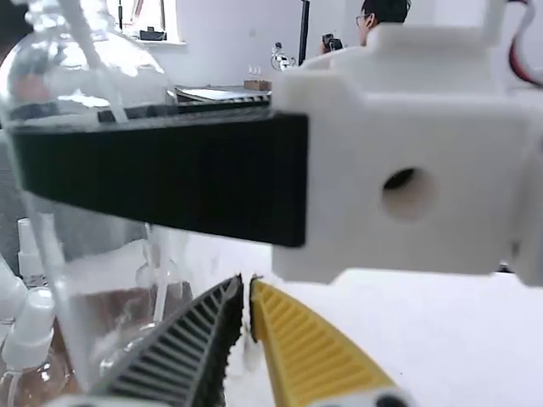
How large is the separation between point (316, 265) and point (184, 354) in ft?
0.133

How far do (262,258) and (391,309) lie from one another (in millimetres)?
148

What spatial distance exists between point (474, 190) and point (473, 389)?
33.5cm

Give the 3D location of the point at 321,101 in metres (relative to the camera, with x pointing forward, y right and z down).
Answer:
(0.066, 0.010, -0.017)

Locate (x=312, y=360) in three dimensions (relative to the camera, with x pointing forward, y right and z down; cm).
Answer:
(9.4, 1.2, 3.9)

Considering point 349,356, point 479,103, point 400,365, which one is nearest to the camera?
point 479,103

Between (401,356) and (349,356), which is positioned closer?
(349,356)

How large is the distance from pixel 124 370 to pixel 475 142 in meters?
0.083

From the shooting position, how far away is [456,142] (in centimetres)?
6.7

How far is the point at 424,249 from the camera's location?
75mm

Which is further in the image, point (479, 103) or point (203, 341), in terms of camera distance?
point (203, 341)

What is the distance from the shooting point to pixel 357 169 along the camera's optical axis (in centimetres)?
6.9

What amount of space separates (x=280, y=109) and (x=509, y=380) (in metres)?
0.388

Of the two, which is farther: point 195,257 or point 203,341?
point 195,257

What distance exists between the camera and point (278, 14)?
281.4 centimetres

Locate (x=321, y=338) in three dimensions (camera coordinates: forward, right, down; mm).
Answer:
(101, 15, 36)

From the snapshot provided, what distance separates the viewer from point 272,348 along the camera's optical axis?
10.2 centimetres

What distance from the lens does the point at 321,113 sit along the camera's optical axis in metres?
0.066

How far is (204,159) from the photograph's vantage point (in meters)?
0.071

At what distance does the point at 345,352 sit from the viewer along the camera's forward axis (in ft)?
0.314

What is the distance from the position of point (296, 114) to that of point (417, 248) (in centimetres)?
3.5

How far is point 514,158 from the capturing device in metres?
0.067

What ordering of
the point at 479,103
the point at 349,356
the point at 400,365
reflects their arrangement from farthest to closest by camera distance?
the point at 400,365, the point at 349,356, the point at 479,103
